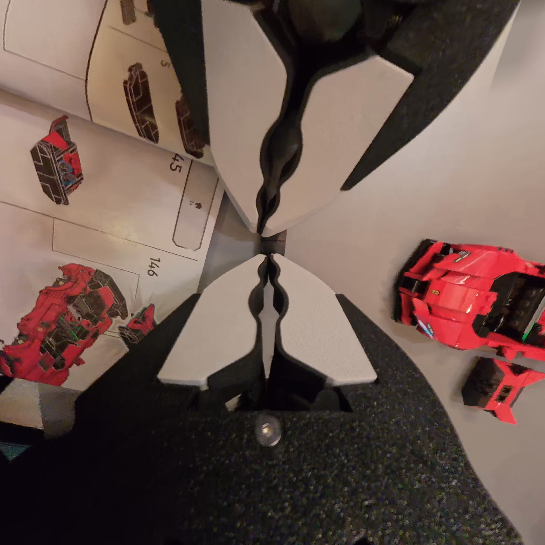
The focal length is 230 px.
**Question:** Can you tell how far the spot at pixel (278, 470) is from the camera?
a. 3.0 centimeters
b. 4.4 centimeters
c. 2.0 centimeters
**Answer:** b

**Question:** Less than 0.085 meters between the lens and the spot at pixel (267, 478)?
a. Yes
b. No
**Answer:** a

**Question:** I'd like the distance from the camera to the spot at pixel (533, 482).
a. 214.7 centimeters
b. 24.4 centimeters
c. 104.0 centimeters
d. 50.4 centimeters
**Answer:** b

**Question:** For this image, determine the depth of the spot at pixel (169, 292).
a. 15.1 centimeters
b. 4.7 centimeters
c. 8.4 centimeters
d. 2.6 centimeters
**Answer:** a

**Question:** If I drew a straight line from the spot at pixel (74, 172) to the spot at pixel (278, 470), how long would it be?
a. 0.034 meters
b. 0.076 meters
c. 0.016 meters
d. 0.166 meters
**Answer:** d

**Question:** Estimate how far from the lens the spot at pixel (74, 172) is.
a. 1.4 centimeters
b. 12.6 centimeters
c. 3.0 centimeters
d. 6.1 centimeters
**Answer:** b

